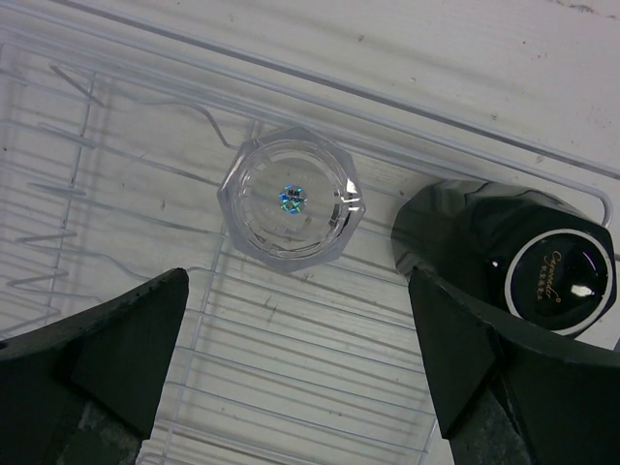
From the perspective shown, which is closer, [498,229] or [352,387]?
[498,229]

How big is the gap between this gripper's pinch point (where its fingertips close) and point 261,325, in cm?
15.5

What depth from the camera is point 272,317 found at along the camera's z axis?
29.1 cm

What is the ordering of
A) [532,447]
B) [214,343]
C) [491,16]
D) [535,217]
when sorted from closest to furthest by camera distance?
[532,447] → [535,217] → [491,16] → [214,343]

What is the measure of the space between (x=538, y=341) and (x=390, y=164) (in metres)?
0.201

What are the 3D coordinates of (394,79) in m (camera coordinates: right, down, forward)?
(0.053, -0.105, 0.254)

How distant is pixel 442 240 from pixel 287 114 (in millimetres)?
140

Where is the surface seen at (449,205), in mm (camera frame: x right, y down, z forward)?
(70, -16, 199)

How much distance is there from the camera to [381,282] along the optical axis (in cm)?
28.2

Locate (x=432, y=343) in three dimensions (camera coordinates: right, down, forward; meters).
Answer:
(0.037, 0.035, 0.121)

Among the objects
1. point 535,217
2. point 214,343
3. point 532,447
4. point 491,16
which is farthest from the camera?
point 214,343

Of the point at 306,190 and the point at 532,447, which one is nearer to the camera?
the point at 532,447

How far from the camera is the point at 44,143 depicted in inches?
10.75

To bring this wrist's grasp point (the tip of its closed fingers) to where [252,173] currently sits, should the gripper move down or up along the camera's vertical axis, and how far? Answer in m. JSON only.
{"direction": "up", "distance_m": 0.052}

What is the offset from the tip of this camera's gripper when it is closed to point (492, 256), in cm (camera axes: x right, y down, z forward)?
(8.2, -1.6, 0.9)

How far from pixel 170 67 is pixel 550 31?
0.836ft

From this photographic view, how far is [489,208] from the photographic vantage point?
17.2 centimetres

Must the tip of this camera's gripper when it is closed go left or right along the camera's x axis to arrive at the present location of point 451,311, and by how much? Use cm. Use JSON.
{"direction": "right", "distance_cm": 4.5}

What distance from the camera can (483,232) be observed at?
0.166 m

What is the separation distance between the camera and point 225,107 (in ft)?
0.859

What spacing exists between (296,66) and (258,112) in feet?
0.133

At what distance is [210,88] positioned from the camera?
0.853ft

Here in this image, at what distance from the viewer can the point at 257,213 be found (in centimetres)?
17.2

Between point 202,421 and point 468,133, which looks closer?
point 468,133

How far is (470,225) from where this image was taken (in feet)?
0.572

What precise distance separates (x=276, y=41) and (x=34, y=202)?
216mm

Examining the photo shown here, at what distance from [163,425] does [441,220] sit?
281 millimetres
